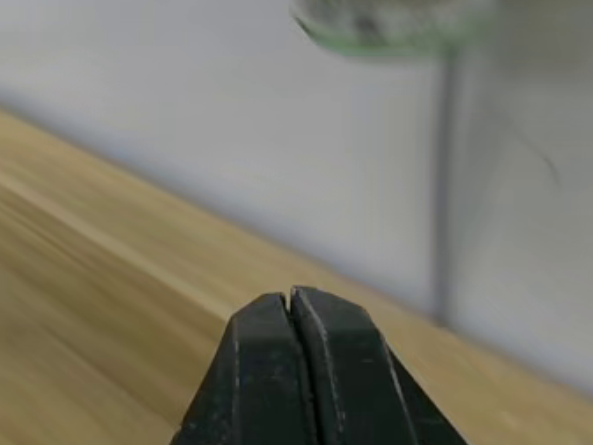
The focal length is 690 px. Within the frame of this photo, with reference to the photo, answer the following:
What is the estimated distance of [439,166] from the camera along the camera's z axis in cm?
27.4

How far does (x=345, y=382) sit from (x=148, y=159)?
0.372m

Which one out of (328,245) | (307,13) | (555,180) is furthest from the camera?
(328,245)

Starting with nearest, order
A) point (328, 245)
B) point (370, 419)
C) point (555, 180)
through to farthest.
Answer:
point (370, 419)
point (555, 180)
point (328, 245)

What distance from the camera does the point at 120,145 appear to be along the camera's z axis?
440 mm

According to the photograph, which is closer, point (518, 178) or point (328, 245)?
point (518, 178)

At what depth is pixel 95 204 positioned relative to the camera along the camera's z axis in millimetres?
410

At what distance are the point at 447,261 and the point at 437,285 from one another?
0.059 feet

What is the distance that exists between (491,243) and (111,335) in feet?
0.588

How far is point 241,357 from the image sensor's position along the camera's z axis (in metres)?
0.075

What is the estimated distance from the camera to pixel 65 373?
311 millimetres

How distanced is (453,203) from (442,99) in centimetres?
4.8

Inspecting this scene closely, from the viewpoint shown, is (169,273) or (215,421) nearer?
(215,421)

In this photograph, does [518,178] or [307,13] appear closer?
[307,13]

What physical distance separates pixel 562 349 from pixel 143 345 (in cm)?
18.4

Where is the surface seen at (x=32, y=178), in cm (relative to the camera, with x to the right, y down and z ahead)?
(-17.3, -2.8, 43.8)

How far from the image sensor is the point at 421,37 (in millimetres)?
154

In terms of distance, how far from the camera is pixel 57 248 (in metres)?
0.379

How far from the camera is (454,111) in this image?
0.253m

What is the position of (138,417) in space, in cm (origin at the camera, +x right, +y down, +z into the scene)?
(-6.8, 8.5, 29.0)

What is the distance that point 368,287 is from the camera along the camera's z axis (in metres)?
0.348

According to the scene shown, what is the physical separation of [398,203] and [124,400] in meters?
0.148

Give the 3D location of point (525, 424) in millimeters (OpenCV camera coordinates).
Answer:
(91, 81, 281)
